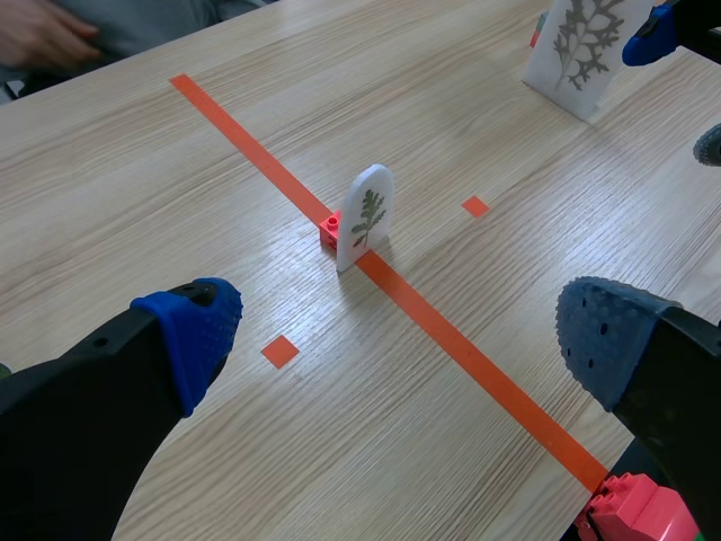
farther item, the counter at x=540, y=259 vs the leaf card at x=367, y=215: the counter
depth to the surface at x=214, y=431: 0.289 m
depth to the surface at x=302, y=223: 0.381 m
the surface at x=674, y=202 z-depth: 0.422 m
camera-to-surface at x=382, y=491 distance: 0.275 m
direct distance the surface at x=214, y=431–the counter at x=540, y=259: 0.288 m
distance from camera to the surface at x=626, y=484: 0.261 m
